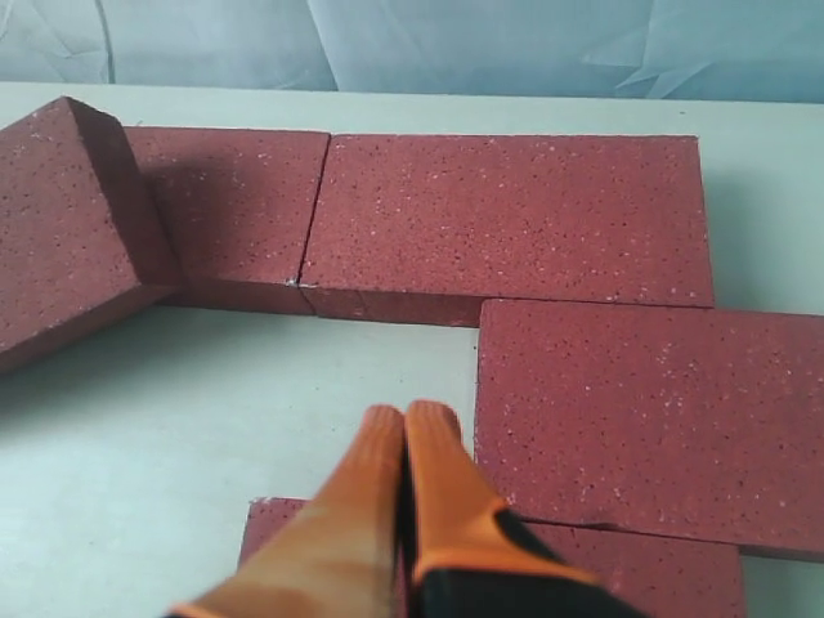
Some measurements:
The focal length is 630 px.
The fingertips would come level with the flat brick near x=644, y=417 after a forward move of 175 mm.
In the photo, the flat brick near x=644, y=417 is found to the right of the gripper.
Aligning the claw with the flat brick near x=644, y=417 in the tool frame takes 120 mm right and 104 mm down.
